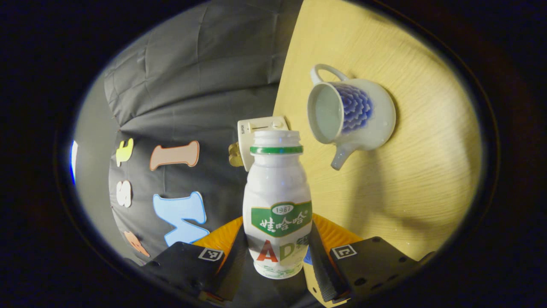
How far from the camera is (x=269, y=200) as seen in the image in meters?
0.09

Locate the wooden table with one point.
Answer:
(427, 179)

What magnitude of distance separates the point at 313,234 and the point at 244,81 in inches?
32.69

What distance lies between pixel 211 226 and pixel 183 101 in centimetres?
80.7

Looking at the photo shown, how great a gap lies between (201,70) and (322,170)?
30.91 inches

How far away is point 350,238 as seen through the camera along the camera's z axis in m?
0.08

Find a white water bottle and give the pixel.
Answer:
(277, 192)

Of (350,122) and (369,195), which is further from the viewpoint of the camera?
(369,195)

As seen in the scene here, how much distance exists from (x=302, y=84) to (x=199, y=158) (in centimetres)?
58.6

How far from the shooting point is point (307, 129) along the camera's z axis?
368 mm

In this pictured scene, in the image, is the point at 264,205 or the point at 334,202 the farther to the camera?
the point at 334,202

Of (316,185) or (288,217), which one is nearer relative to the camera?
(288,217)

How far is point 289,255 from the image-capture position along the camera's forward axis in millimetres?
93

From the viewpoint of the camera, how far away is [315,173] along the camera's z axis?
1.194ft

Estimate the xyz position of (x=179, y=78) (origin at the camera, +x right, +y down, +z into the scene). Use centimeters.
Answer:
(-54.8, -50.5, 50.3)

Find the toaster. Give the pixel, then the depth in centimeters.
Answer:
[245,138], 42.7 centimeters

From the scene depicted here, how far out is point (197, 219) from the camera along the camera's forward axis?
0.47 m

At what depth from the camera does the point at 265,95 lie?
78.2 centimetres

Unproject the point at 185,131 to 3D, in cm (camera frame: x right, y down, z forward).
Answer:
(-53.0, -16.9, 66.7)

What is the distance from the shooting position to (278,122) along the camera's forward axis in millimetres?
471
